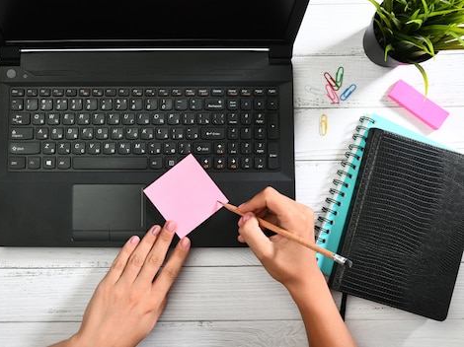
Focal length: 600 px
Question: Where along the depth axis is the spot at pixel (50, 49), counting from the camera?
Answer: Roughly 72.1cm.

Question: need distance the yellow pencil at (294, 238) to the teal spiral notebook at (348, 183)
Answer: Roughly 11.9cm.

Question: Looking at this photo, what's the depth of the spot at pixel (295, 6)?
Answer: Roughly 64.2cm.

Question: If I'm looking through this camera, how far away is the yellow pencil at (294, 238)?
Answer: Roughly 66.2cm.

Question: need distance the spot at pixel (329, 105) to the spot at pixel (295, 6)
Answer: Roughly 16.3cm.

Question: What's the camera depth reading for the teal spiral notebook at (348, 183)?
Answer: Roughly 73.1cm.

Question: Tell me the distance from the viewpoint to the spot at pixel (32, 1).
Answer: Roughly 65.5cm.

